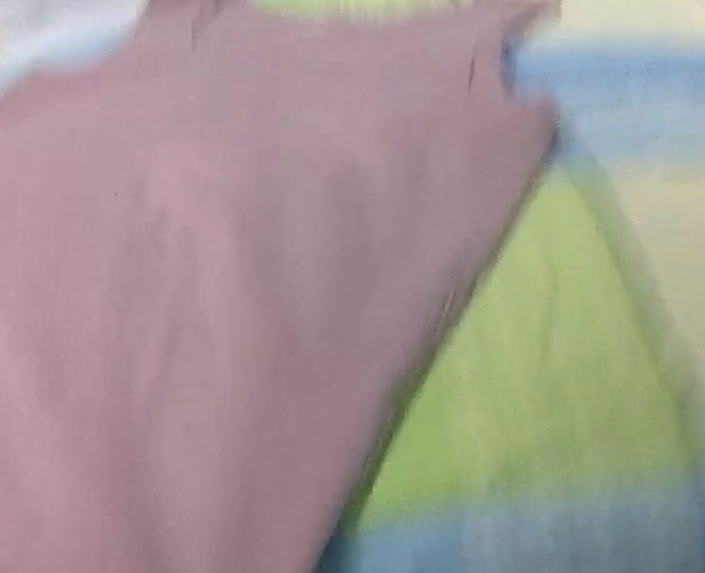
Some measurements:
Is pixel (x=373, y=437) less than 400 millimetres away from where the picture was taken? Yes
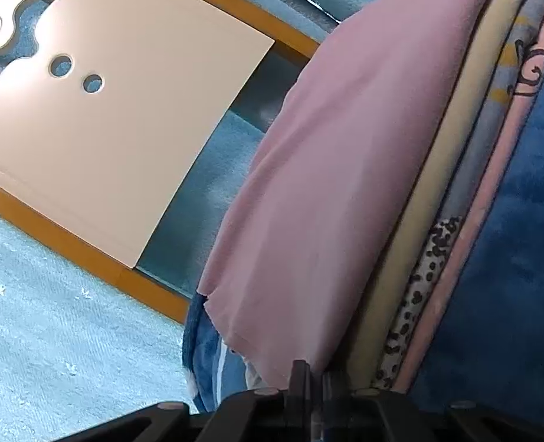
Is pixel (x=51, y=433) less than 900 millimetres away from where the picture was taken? Yes
